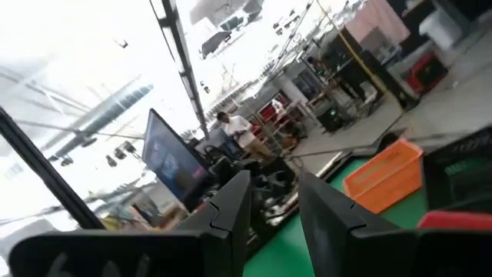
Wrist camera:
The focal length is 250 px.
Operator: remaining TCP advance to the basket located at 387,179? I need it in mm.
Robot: 295 millimeters
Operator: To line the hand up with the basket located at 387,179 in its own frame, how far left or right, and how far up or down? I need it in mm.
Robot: 238 millimeters right, 166 millimeters down
